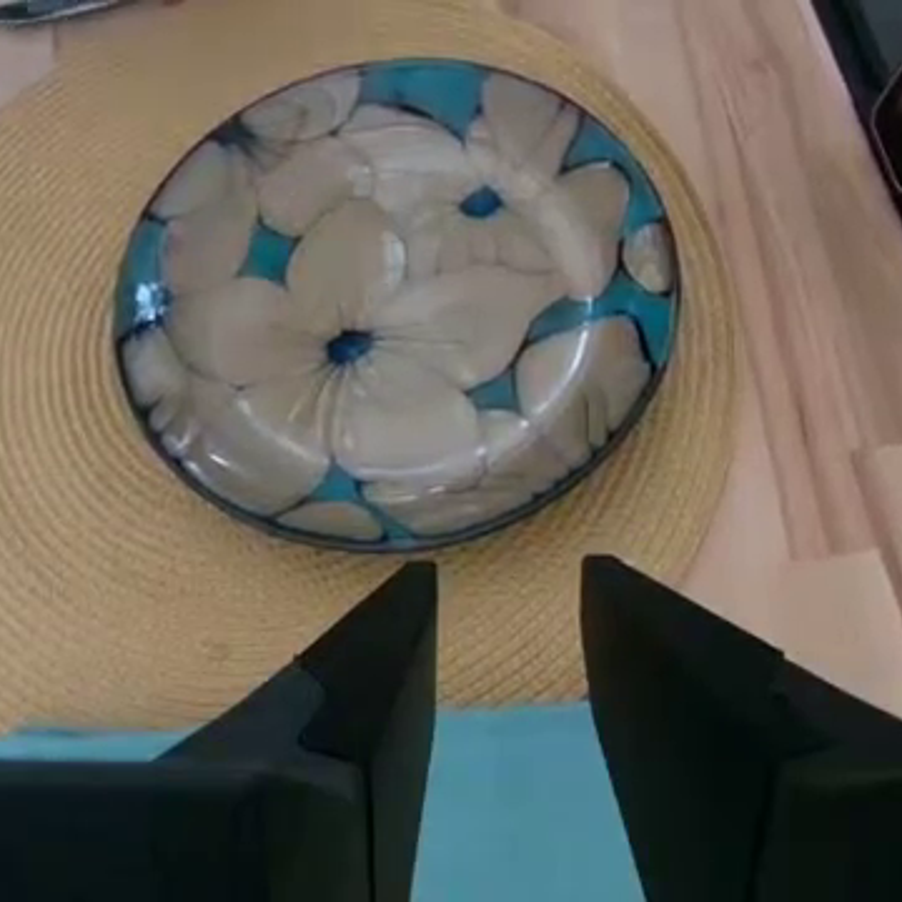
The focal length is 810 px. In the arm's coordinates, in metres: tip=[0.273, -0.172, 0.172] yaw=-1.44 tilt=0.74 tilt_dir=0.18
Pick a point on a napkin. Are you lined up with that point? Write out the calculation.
Napkin: at (492, 790)
Where the gripper would land, going straight down: (494, 714)
Offset right in the image ≈ -0.001 m
Offset up in the image ≈ -0.022 m
Image right, in the arm's axes = (cos(yaw), sin(yaw)) = (cos(-1.44), sin(-1.44)) = (0.130, -0.991)
Image up, in the arm's axes = (-sin(yaw), cos(yaw)) = (0.991, 0.130)
Move = offset right × image right + offset up × image up = -0.001 × (0.130, -0.991) + (-0.022) × (0.991, 0.130) = (-0.022, -0.002) m
Goal = tip + move = (0.273, -0.172) + (-0.022, -0.002) = (0.251, -0.174) m
Length of the move = √((-0.022)² + (-0.002)²) = 0.022 m
Lined up (within 0.02 m)? 0.022 ≥ 0.02, so no
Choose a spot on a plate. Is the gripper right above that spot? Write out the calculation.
Plate: at (392, 289)
Where the gripper would land, going straight down: (494, 714)
Offset right in the image ≈ -0.036 m
Offset up in the image ≈ 0.163 m
Image right, in the arm's axes = (cos(yaw), sin(yaw)) = (cos(-1.44), sin(-1.44)) = (0.130, -0.991)
Image up, in the arm's axes = (-sin(yaw), cos(yaw)) = (0.991, 0.130)
Move = offset right × image right + offset up × image up = -0.036 × (0.130, -0.991) + 0.163 × (0.991, 0.130) = (0.157, 0.057) m
Goal = tip + move = (0.273, -0.172) + (0.157, 0.057) = (0.430, -0.115) m
Length of the move = √(0.157² + 0.057²) = 0.167 m
Lined up (within 0.02 m)? 0.167 ≥ 0.02, so no
